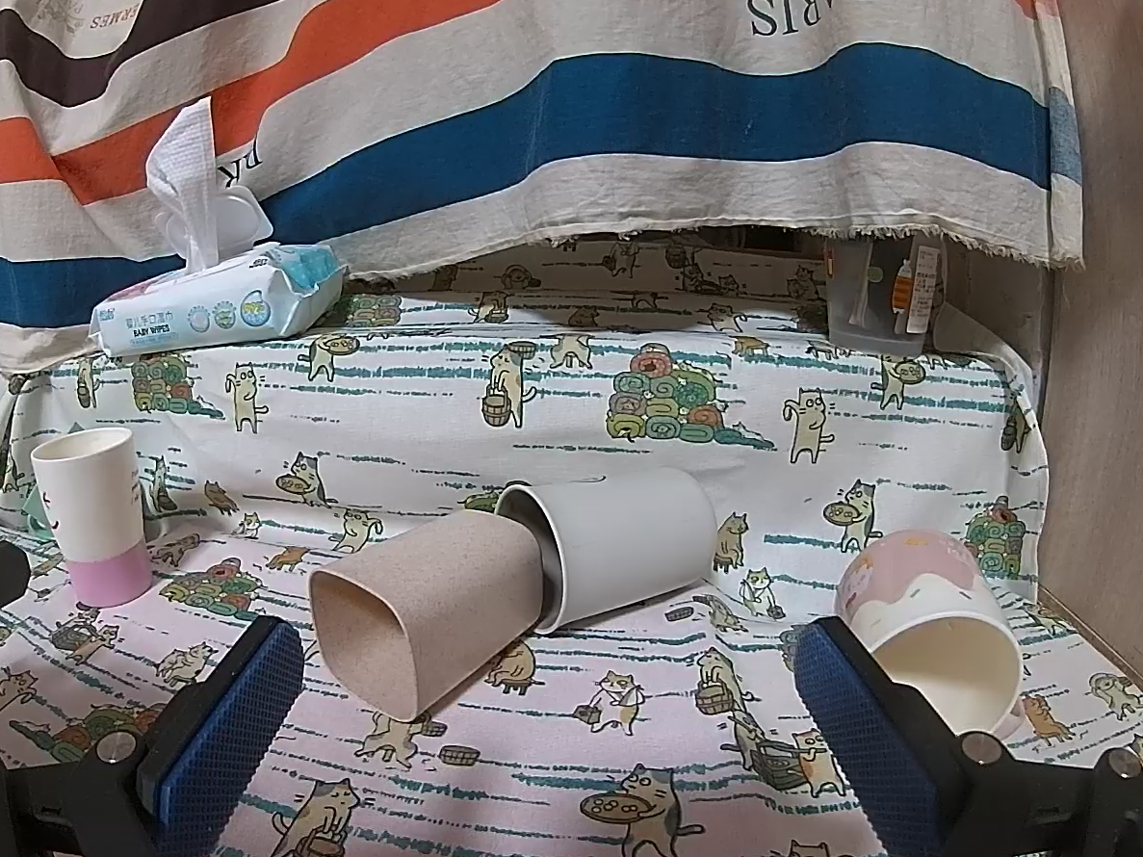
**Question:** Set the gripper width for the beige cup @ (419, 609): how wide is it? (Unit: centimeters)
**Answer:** 7.4

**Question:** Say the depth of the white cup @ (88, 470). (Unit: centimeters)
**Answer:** 27.5

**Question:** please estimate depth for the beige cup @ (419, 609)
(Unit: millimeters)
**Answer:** 233

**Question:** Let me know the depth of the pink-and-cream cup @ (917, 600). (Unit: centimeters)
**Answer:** 19.4

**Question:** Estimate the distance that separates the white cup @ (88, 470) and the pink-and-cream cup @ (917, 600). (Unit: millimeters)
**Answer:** 430

